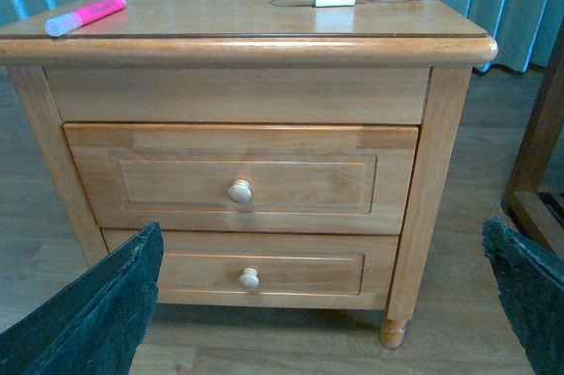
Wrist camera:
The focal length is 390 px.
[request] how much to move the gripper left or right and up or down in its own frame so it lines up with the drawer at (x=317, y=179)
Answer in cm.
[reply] Move the gripper 2.5 centimeters to the right and 17.7 centimeters down.
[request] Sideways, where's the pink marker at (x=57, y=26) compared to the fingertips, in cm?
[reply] About 22.5 centimeters to the left.
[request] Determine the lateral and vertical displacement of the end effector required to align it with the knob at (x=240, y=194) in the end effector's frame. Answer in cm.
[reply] The alignment correction needed for the knob at (x=240, y=194) in gripper coordinates is 5.8 centimeters to the left and 18.8 centimeters down.
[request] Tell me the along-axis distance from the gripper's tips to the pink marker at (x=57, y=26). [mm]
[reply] Roughly 296 millimeters ahead of the tips.
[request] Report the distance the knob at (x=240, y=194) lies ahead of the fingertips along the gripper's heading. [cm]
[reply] About 26.3 centimeters.
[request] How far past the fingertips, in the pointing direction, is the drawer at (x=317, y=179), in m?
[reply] 0.275 meters ahead.
